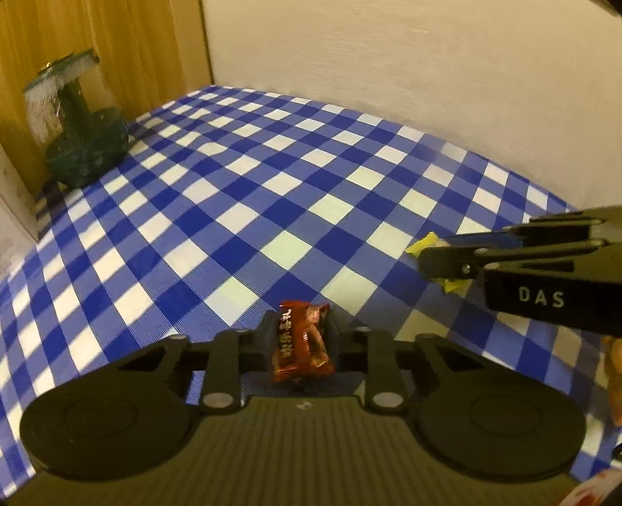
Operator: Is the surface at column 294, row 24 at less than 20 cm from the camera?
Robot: no
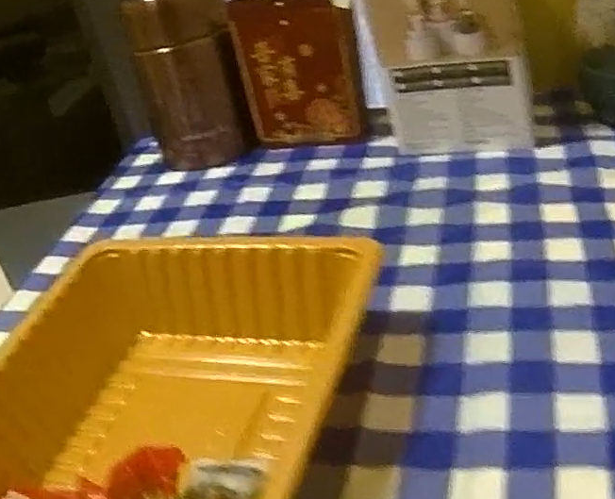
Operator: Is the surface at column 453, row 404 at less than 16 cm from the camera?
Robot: no
